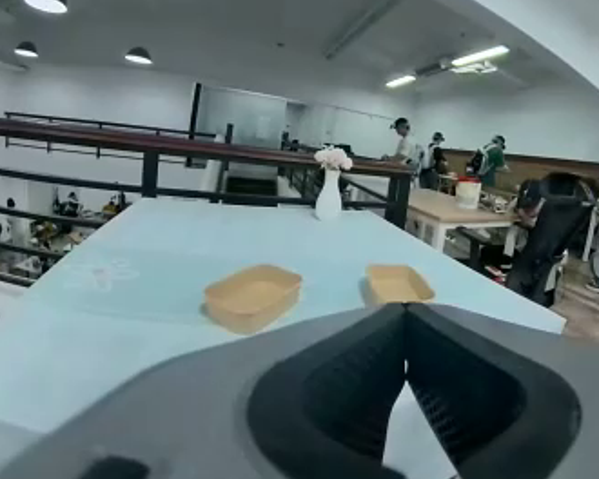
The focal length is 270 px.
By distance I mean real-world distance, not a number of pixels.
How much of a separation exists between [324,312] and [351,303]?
0.207 ft

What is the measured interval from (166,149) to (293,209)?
0.610m

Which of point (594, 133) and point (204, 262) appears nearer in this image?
point (204, 262)

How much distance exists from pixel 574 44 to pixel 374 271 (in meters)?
2.883

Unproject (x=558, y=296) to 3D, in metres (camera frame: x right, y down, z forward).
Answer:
(2.183, 0.667, 1.764)

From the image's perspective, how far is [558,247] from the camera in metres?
1.029

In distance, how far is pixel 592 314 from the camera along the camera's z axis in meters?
1.419

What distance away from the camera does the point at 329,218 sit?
3.564ft

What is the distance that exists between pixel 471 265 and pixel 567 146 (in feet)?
12.474

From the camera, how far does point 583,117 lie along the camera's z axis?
2368mm

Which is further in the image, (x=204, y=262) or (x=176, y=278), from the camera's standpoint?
(x=204, y=262)

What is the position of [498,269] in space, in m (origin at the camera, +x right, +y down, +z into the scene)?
(1.113, 0.232, 1.334)

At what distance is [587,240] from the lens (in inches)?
91.17

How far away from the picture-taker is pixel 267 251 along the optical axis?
2.538ft

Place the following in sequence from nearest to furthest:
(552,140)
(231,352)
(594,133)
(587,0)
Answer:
(231,352)
(587,0)
(594,133)
(552,140)

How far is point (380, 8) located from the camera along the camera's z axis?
122.50 inches

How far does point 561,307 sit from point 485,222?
121.7 centimetres

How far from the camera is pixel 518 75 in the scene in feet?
10.147

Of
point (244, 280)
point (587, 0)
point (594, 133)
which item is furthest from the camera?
point (594, 133)

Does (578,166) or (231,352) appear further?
(578,166)

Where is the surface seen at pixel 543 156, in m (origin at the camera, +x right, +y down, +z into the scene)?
(3.966, -1.221, 3.181)

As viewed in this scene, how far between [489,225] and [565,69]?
183.1 cm

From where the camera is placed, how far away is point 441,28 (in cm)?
320.4
